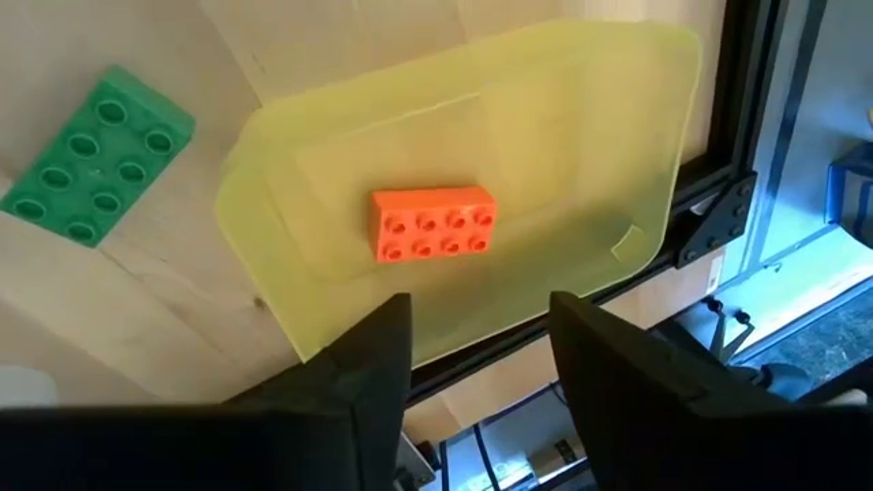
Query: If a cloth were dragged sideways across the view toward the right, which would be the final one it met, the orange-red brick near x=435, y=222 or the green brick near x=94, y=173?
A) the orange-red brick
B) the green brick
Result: A
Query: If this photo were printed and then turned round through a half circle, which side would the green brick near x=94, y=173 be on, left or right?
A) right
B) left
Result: A
